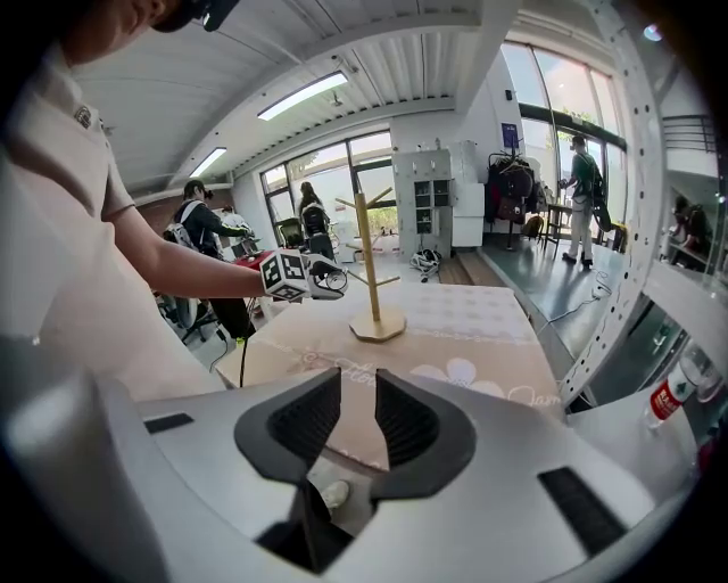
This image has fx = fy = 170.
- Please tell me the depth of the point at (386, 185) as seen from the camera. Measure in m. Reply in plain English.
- The depth is 3.15m.
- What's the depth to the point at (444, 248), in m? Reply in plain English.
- That's 2.83m.
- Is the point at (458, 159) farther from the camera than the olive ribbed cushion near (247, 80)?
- I can't see the olive ribbed cushion here.
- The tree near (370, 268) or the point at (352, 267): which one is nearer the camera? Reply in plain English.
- I'd say the tree near (370, 268).
